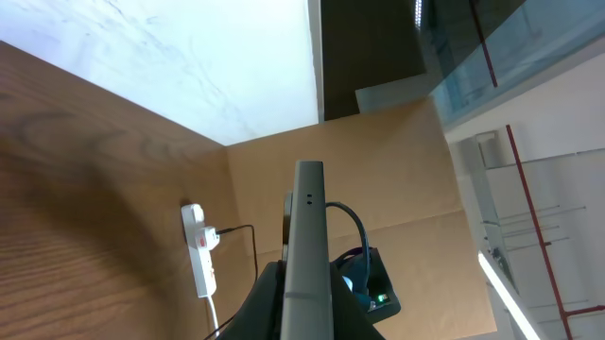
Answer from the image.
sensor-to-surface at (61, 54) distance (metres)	0.40
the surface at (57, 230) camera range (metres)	0.36
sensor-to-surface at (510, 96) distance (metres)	2.39
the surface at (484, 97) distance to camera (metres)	3.01
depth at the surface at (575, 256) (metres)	2.84
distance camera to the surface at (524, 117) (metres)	2.73
